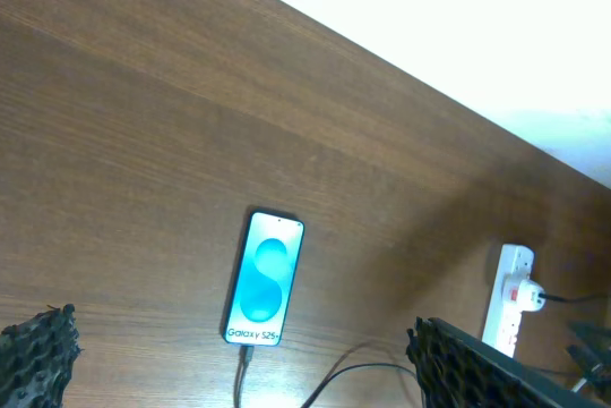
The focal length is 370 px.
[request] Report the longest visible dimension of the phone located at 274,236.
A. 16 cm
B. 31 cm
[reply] A
